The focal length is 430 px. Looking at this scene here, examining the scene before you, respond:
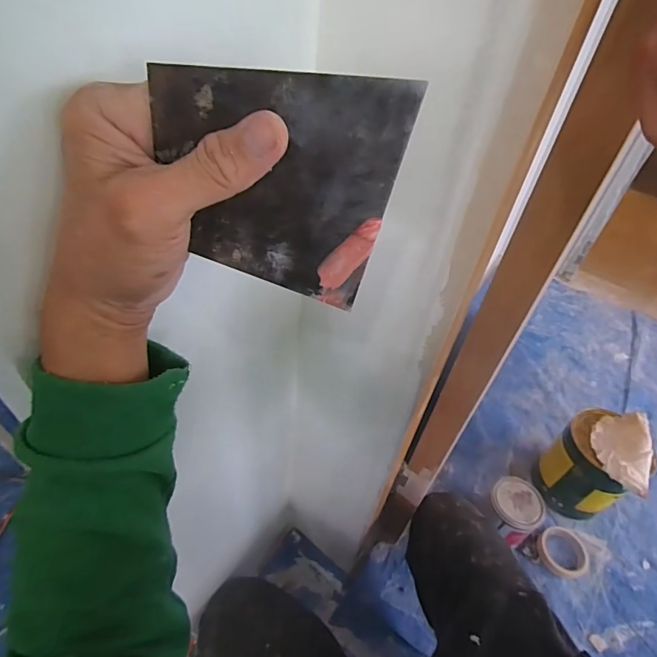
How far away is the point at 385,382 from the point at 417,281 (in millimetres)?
132

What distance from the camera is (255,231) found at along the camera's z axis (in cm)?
19.8

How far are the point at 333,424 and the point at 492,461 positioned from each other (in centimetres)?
65.5

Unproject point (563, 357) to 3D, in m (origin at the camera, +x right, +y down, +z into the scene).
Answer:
(0.695, 0.086, 1.264)

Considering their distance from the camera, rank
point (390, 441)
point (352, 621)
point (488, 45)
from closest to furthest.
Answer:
point (488, 45) → point (390, 441) → point (352, 621)

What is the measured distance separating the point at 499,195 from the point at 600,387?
1175 mm

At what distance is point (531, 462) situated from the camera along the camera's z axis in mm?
1048

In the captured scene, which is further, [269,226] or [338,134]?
[269,226]

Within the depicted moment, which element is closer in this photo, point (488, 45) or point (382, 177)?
point (382, 177)

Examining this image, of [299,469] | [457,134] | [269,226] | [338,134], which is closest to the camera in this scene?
[338,134]

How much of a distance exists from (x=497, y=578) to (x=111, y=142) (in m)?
0.67

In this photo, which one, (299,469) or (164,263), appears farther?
(299,469)

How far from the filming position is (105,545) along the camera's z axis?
23.6 cm

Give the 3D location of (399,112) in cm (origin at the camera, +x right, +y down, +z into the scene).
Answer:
(2.6, -7.9, 15.7)

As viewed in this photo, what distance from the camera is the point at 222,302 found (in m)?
0.33

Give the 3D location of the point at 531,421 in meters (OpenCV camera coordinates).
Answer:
(0.528, 0.241, 1.110)

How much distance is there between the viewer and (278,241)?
7.90 inches

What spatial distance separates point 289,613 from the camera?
1.940ft

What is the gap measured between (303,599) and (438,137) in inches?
32.58

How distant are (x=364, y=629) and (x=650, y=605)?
0.57 metres

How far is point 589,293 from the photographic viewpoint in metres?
1.48

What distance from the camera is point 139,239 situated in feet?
0.51

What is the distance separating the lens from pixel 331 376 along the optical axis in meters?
0.49
